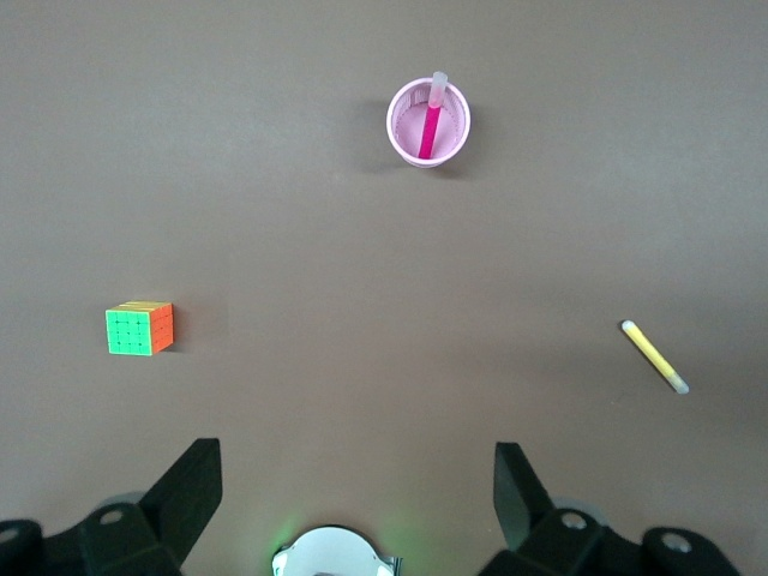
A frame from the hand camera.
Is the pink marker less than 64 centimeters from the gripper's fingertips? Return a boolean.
true
